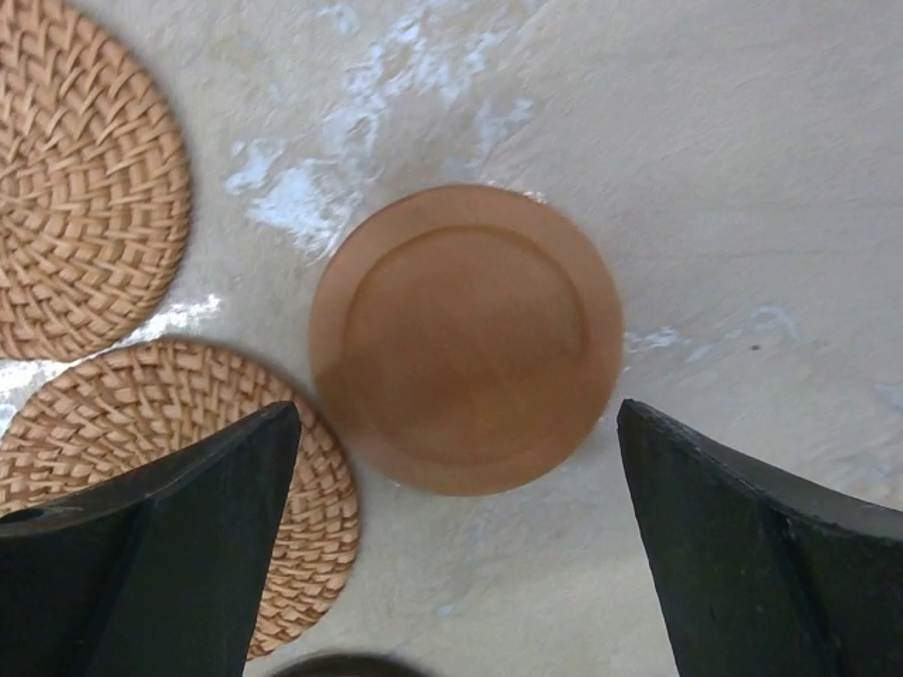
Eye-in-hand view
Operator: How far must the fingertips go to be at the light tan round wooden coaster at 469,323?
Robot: 3 cm.
